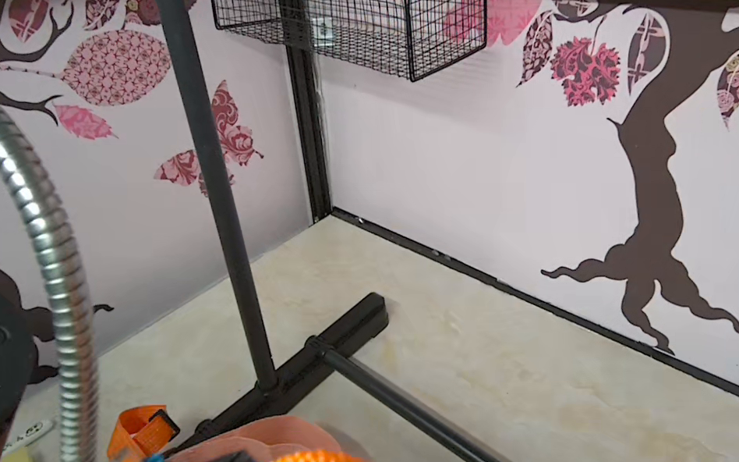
Work out which of point (440, 115) and point (335, 136) is closer to the camera. point (440, 115)
how far away is point (216, 332) from the camera in this shot
Give it in centimeters. Just the number. 76.0
how far away is point (182, 154) from the camera in this shot
Give it in centimeters. Just the number. 81.8
Report the depth value at point (294, 11). Give it in centimeters. Just the number. 84.7
Point (216, 332) to point (440, 115), how far (centimeters)? Just the number. 43.8
How far into the scene is point (681, 194), counting from the camera (centimeters)? Just the number. 59.0
What's the range from the camera to point (173, 414) (centimeters)? Just the number. 64.9
what is distance between point (681, 194) and point (173, 414)
Give it in centimeters. Just the number. 65.3
